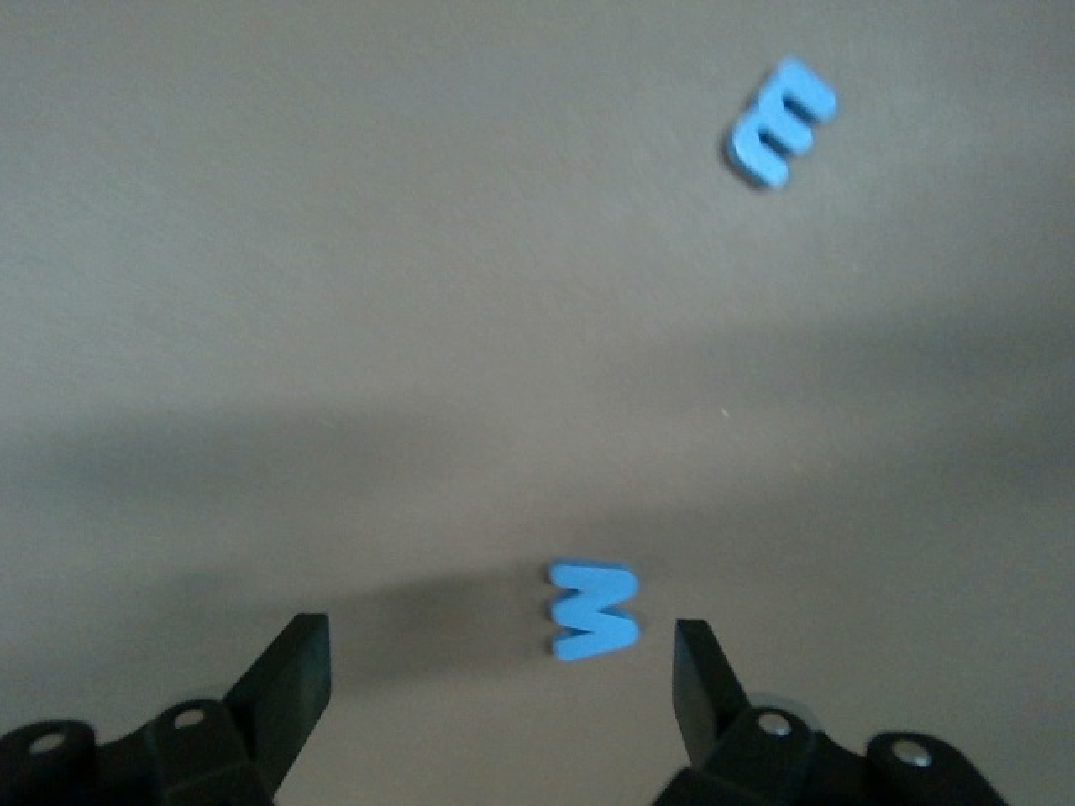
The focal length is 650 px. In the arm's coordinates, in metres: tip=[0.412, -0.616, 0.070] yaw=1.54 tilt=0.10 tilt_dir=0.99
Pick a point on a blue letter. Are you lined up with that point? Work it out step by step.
Blue letter: at (598, 628)
Going straight down, the gripper lands at: (496, 548)
Gap right in the picture: about 0.037 m
Gap up in the picture: about -0.031 m
Picture right, in the arm's axes = (cos(yaw), sin(yaw)) = (cos(1.54), sin(1.54)) = (0.031, 1.000)
Picture up, in the arm's axes = (-sin(yaw), cos(yaw)) = (-1.000, 0.031)
Move = gap right * picture right + gap up * picture up = 0.037 * (0.031, 1.000) + (-0.031) * (-1.000, 0.031) = (0.032, 0.036) m
Goal = tip + move = (0.412, -0.616) + (0.032, 0.036) = (0.444, -0.580) m
Length of the move = sqrt(0.032^2 + 0.036^2) = 0.048 m
Lined up (within 0.02 m)? 0.048 >= 0.02, so no
